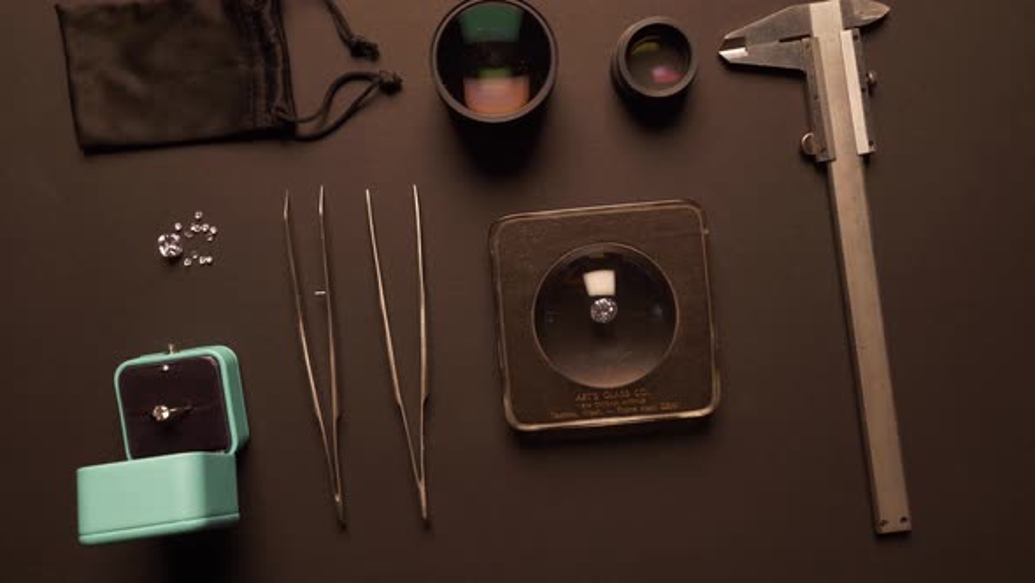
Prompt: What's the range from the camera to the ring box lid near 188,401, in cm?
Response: The z-distance from the camera to the ring box lid near 188,401 is 61.5cm.

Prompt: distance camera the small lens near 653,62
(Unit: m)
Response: In this image, the depth of the small lens near 653,62 is roughly 0.636m.

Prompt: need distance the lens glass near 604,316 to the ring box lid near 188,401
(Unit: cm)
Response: From the lens glass near 604,316 to the ring box lid near 188,401 it is 19.0cm.

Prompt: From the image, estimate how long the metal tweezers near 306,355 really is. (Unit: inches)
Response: From one end to the other, the metal tweezers near 306,355 is roughly 6.0in.

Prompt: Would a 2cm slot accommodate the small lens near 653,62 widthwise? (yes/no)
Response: no

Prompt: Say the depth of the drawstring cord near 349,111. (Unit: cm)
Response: From the viewpoint of this photo, the drawstring cord near 349,111 is 64.5cm away.

